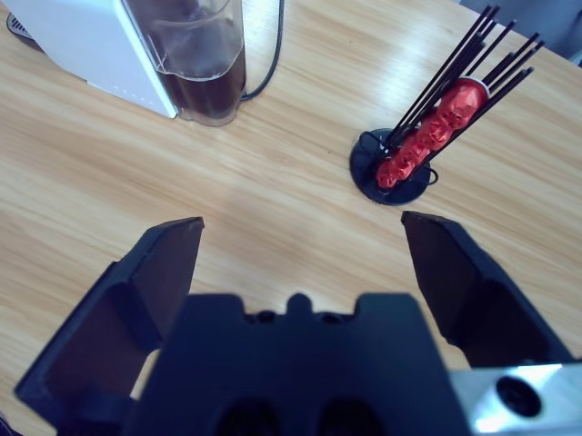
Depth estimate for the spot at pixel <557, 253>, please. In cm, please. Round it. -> About 37 cm
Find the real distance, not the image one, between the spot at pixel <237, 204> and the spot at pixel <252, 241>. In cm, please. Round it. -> About 5 cm
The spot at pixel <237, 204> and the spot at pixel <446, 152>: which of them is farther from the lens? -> The spot at pixel <446, 152>
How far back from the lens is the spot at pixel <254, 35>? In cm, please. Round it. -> About 39 cm
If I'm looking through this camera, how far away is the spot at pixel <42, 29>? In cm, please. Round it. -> About 26 cm
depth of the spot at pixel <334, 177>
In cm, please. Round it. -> About 36 cm
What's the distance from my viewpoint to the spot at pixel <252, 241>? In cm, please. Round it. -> About 32 cm
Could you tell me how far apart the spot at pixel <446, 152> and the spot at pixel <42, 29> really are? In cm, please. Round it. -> About 50 cm
